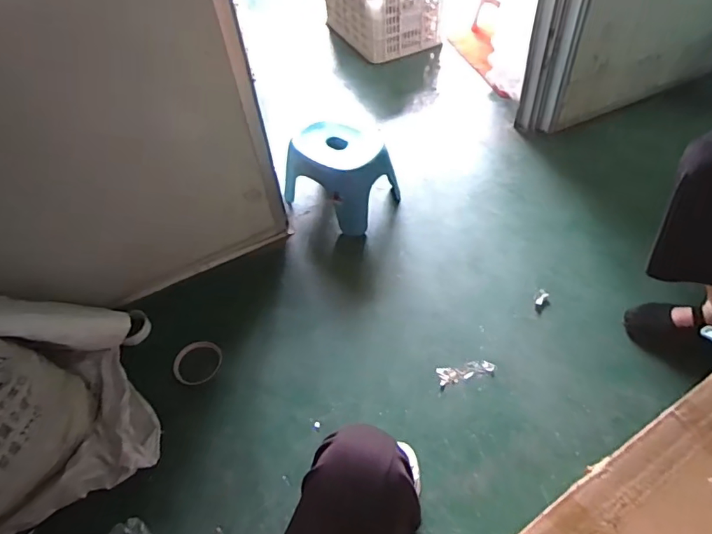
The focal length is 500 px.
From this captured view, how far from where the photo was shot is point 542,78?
1.398 metres

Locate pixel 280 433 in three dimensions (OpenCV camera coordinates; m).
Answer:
(-0.160, 0.352, 1.057)

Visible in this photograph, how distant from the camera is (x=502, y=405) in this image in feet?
3.446

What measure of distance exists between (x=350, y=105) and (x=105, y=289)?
108.2 cm

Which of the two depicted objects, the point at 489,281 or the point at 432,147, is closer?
the point at 489,281

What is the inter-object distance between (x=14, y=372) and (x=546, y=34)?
143.1 centimetres

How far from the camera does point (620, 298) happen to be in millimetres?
1149

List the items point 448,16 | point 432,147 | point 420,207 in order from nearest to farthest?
point 420,207
point 432,147
point 448,16

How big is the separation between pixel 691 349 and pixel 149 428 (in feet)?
3.669

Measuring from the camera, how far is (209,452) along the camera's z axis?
105.4 centimetres

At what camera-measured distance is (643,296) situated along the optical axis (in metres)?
1.131

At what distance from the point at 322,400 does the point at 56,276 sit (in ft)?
2.187

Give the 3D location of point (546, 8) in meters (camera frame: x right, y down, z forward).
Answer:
(0.485, -0.658, 1.276)

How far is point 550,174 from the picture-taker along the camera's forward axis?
148.2cm

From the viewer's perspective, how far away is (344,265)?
1.252 metres

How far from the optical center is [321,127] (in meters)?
1.295

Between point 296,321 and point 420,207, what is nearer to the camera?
point 296,321

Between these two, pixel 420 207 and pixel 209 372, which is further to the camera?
pixel 420 207

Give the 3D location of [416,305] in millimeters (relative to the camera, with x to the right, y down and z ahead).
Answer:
(143, 92, 1189)

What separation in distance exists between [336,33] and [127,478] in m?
1.613

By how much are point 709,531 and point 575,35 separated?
1153 mm

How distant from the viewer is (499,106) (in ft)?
5.352

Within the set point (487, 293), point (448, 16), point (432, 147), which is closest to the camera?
point (487, 293)
